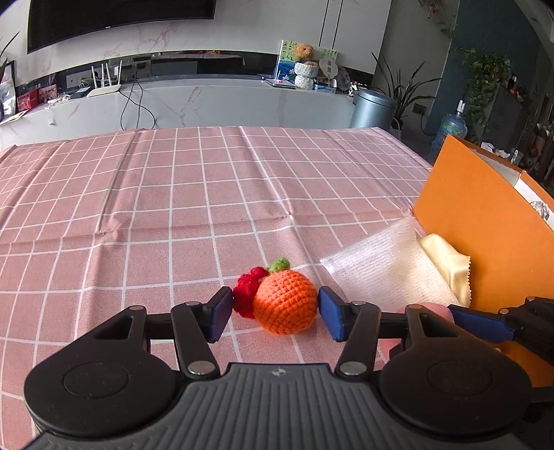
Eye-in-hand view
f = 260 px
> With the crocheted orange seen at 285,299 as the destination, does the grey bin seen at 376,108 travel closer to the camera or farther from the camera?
closer
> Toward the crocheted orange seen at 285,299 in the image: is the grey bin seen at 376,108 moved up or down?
down
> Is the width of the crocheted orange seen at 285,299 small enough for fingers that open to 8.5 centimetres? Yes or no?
Yes.
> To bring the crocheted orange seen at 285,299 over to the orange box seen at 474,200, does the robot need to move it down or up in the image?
up
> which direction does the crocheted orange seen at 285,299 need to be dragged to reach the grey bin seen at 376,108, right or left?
right
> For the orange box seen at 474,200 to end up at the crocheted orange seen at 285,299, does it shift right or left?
left
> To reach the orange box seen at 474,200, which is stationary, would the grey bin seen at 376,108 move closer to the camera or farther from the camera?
closer
